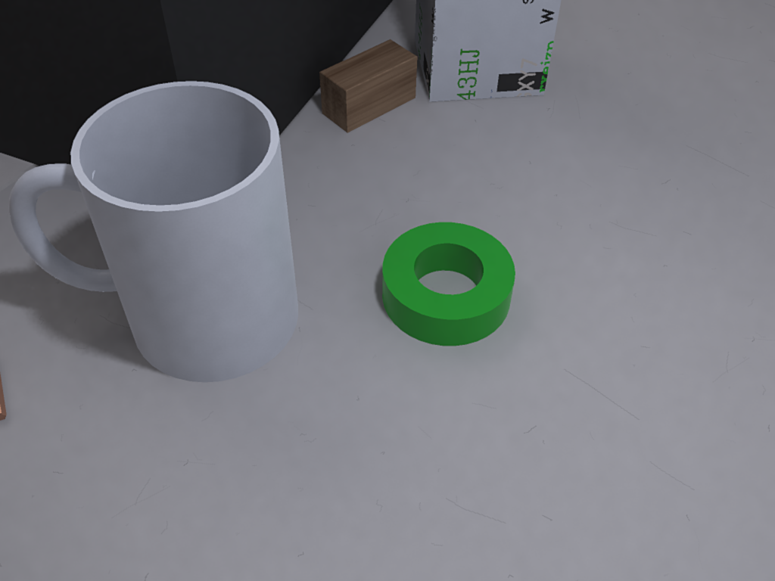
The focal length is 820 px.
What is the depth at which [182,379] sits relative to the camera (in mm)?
359

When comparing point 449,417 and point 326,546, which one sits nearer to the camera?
point 326,546

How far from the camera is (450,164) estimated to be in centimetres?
45.5

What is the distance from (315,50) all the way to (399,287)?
179 millimetres

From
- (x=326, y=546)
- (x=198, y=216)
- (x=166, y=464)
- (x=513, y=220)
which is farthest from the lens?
(x=513, y=220)

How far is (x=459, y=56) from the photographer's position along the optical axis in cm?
47.0

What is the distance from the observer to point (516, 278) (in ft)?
1.312

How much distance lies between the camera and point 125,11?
0.340 meters

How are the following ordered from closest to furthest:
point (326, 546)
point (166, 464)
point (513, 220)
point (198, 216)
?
point (198, 216), point (326, 546), point (166, 464), point (513, 220)

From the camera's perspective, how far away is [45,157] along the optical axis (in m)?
0.440

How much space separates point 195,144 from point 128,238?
7.2 cm

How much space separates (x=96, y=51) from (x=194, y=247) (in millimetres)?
128

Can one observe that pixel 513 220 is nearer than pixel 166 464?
No

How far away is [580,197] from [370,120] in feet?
0.424

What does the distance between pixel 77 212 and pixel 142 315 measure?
124mm

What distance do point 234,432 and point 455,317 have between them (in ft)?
0.346

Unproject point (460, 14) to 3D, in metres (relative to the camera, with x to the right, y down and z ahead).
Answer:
(0.040, -0.151, 0.451)

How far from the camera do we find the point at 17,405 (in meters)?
0.349

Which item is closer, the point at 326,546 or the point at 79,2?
the point at 326,546

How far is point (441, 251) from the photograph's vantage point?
392 millimetres

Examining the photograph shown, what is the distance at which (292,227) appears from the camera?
42.2 centimetres

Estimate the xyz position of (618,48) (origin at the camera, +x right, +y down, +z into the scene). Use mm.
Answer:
(150, -157, 533)

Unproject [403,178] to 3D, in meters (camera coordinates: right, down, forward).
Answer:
(0.009, -0.061, 0.447)
